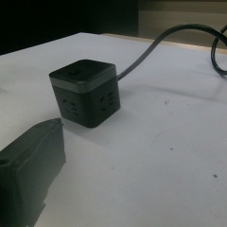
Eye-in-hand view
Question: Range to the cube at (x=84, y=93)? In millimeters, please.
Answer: 210

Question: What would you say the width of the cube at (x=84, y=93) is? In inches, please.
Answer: 2.9

